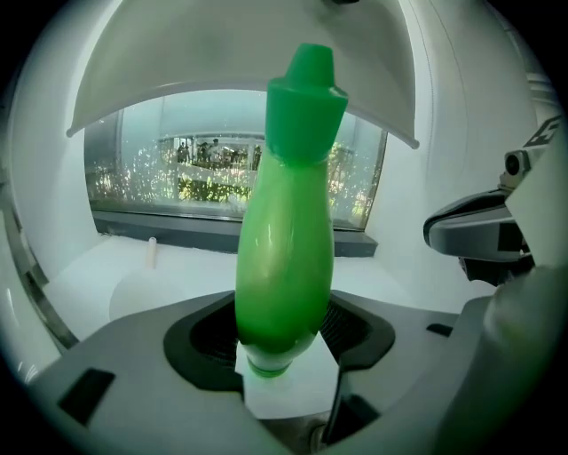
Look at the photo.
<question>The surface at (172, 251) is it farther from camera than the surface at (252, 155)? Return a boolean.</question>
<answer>False</answer>
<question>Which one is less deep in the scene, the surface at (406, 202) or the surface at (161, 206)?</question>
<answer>The surface at (406, 202).</answer>
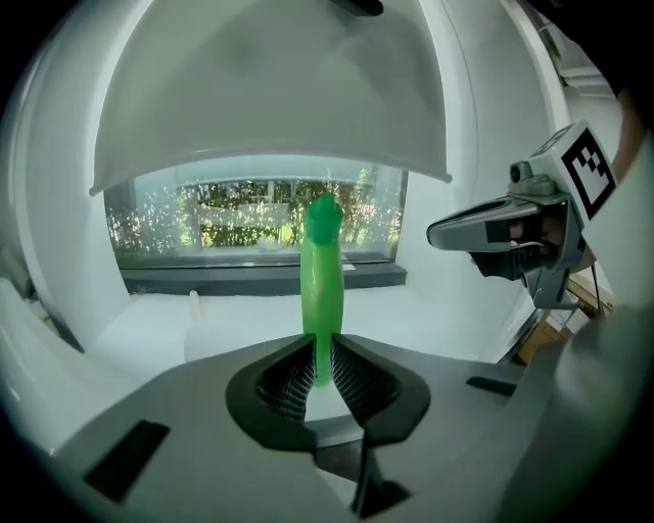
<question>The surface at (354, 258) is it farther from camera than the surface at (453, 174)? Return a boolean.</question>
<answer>True</answer>
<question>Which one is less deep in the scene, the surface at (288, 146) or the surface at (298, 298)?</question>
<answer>The surface at (288, 146).</answer>
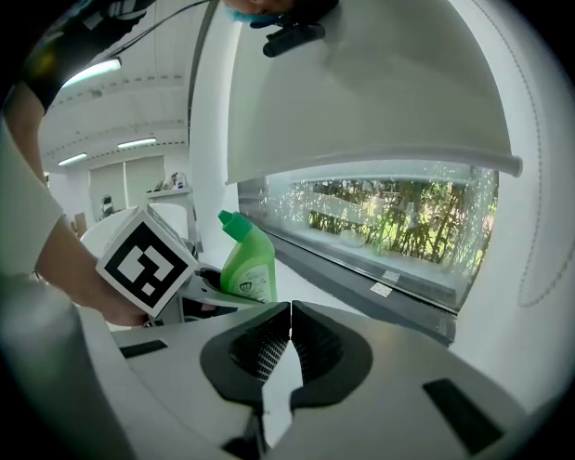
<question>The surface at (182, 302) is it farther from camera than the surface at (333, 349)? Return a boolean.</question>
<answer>True</answer>
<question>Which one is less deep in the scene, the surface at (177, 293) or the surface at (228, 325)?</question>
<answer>The surface at (228, 325).</answer>
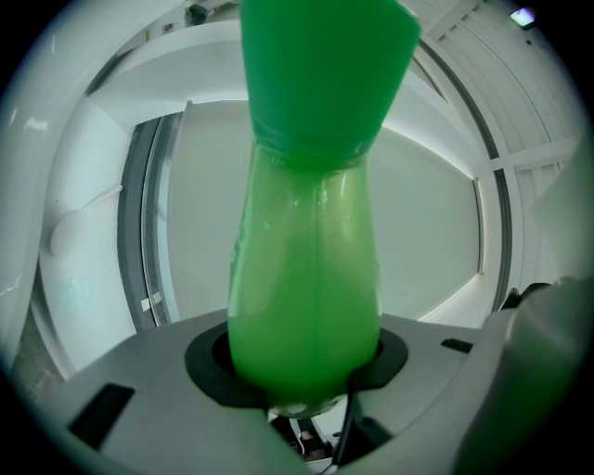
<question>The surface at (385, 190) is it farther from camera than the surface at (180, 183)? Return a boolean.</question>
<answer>True</answer>
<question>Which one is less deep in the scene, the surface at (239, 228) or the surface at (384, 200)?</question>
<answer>The surface at (239, 228).</answer>
